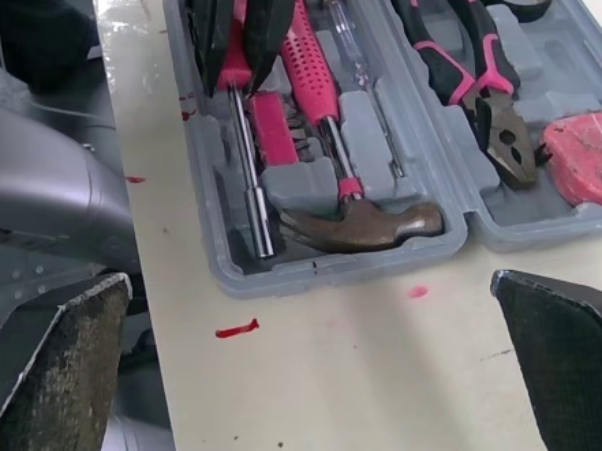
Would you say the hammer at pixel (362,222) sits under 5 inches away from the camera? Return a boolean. False
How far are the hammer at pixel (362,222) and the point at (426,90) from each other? About 3.5 inches
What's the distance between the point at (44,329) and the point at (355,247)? About 7.3 inches
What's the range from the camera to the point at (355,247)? About 9.5 inches
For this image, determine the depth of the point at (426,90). About 11.3 inches
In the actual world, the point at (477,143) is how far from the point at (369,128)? About 2.2 inches
